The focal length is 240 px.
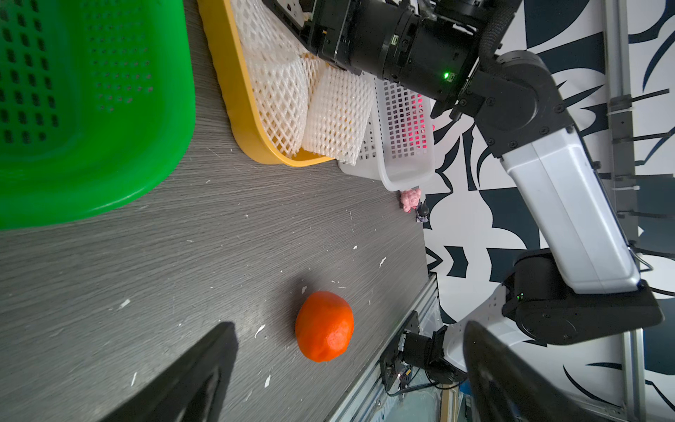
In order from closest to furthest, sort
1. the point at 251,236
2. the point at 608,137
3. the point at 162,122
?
the point at 162,122 → the point at 251,236 → the point at 608,137

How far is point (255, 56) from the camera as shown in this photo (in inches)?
8.28

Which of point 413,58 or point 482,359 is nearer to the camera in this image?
point 482,359

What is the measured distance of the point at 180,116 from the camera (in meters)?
0.14

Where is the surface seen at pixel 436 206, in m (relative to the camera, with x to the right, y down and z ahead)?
(0.307, 0.009, 0.775)

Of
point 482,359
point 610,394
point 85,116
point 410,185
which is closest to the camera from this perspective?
point 482,359

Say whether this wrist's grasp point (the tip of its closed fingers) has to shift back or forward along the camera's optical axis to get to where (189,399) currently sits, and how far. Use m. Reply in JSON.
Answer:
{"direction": "back", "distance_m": 0.024}

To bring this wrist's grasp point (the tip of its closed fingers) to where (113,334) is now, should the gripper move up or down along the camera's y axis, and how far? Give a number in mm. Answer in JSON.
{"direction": "down", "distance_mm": 43}

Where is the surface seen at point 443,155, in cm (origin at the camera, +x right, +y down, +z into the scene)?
(31.7, -14.1, 74.6)

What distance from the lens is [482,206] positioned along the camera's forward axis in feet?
2.30

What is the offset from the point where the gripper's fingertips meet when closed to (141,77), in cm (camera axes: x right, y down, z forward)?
(-12.5, -12.3, 5.0)

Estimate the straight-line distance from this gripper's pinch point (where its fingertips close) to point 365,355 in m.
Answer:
0.42

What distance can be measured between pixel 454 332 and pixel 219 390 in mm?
489

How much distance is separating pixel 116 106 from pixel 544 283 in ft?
1.46

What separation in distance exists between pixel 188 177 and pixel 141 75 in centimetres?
9.8

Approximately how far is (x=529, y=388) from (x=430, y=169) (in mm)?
485

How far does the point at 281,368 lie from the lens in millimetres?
297

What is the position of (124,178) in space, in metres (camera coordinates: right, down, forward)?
(-0.110, -0.012, 0.118)

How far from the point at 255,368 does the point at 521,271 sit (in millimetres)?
359

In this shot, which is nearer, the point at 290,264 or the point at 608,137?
the point at 290,264

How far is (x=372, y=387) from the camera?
18.05 inches

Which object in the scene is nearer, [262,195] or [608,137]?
[262,195]

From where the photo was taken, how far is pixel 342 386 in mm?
392

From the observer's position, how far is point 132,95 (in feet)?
0.49

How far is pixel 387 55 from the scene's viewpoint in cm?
20.5

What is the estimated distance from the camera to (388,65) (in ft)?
0.69

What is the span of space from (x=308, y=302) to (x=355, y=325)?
0.554 feet
